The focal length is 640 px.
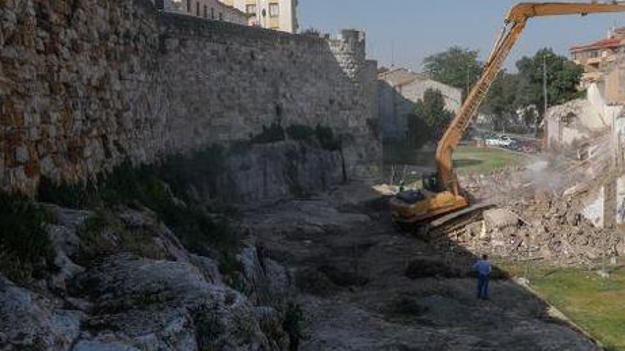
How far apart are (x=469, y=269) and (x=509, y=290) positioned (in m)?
1.57

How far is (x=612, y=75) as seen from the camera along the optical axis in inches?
948

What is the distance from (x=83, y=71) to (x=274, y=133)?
1716 cm

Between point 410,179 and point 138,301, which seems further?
point 410,179

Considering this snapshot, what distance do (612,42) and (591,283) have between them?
43476mm

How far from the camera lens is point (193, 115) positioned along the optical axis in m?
20.2

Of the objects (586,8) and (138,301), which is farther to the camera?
(586,8)

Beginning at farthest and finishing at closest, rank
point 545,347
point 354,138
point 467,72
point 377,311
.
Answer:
point 467,72
point 354,138
point 377,311
point 545,347

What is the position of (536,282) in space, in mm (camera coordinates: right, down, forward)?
(5415, 2590, 15403)

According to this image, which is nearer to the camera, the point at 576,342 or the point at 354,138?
the point at 576,342

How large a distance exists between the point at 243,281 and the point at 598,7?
54.6 ft

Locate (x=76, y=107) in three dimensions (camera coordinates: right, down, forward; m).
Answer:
(-2.84, -0.82, 7.77)

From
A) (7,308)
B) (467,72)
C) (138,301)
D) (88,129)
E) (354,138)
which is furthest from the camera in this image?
(467,72)

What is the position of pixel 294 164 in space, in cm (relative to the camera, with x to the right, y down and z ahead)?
(-69, -43, 2525)

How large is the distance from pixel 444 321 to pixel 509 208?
917 centimetres

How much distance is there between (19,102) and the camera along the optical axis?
20.1ft

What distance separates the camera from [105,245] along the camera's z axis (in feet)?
18.1

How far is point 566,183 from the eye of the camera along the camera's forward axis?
21582 millimetres

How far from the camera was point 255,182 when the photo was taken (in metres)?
22.8

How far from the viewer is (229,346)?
178 inches

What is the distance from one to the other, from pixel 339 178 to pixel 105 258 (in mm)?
23311

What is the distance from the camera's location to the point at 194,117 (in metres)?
20.3

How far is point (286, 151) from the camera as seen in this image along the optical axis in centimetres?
2488
